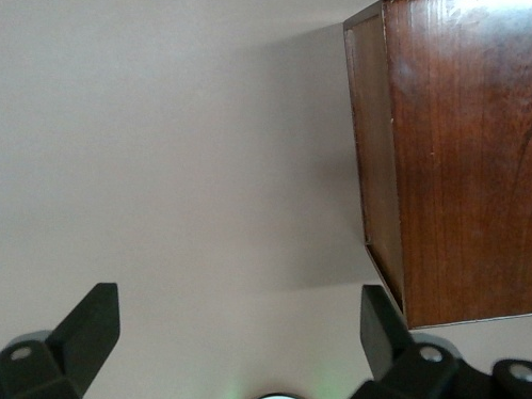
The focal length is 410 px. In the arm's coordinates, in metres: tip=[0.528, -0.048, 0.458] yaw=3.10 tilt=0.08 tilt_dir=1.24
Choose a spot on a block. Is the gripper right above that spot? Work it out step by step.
Block: at (477, 82)
Where the gripper would land: (266, 141)
Offset right in the image: about 0.208 m
Offset up in the image: about 0.085 m
Image right, in the arm's axes = (cos(yaw), sin(yaw)) = (cos(3.10), sin(3.10)) = (-0.999, 0.042)
Image up, in the arm's axes = (-sin(yaw), cos(yaw)) = (-0.042, -0.999)
Move = offset right * image right + offset up * image up = 0.208 * (-0.999, 0.042) + 0.085 * (-0.042, -0.999) = (-0.211, -0.076) m
Goal = tip + move = (0.528, -0.048) + (-0.211, -0.076) = (0.317, -0.124) m
Length of the move = sqrt((-0.211)^2 + (-0.076)^2) = 0.224 m
Lined up (within 0.02 m)? 0.224 >= 0.02, so no
